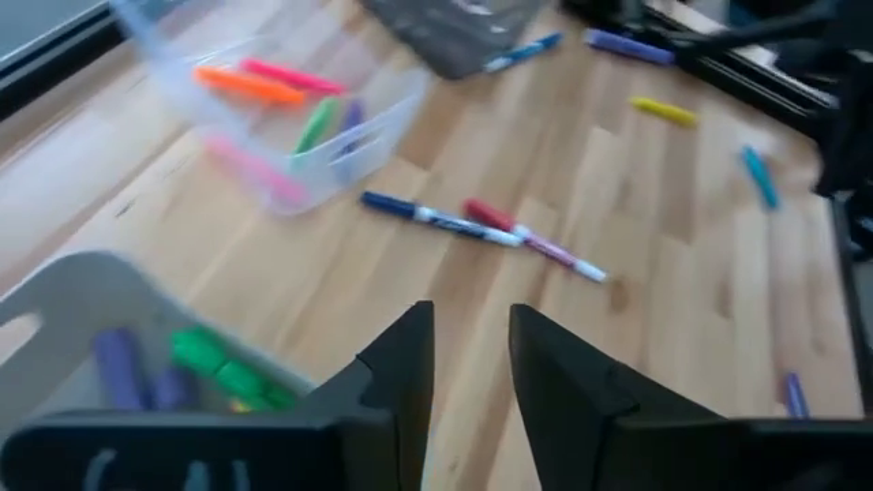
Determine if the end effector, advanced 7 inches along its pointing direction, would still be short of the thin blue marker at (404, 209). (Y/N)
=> Y
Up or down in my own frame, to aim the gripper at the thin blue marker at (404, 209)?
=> down
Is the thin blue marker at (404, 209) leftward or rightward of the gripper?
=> left
